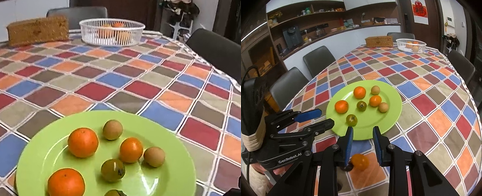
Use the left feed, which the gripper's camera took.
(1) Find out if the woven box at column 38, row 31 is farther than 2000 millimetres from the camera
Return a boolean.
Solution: false
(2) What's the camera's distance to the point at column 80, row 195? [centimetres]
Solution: approximately 19.6 centimetres
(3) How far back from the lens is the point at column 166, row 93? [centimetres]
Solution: approximately 46.6 centimetres
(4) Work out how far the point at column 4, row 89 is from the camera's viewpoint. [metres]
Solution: approximately 0.451 metres
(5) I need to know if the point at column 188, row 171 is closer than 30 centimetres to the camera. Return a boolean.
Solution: true
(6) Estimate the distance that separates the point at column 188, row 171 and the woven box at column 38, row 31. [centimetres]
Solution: approximately 79.0 centimetres
